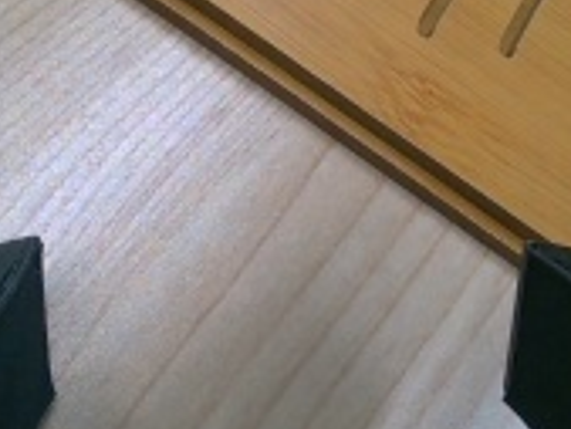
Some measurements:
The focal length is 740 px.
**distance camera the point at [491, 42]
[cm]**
That's 14.2 centimeters.

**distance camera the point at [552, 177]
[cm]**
That's 13.5 centimeters.

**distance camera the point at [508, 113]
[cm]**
That's 13.7 centimeters.

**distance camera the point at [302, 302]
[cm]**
That's 11.9 centimeters.

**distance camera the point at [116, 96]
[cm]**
That's 12.2 centimeters.

